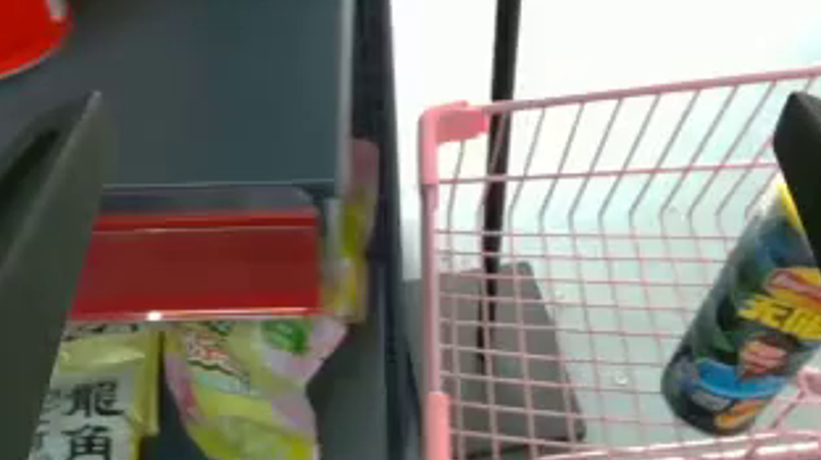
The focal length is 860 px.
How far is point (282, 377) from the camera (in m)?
0.50
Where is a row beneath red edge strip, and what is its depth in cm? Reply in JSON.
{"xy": [203, 261], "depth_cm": 27.3}
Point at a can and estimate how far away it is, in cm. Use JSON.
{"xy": [764, 322], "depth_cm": 47.5}
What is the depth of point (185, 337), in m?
0.55
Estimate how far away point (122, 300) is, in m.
0.28
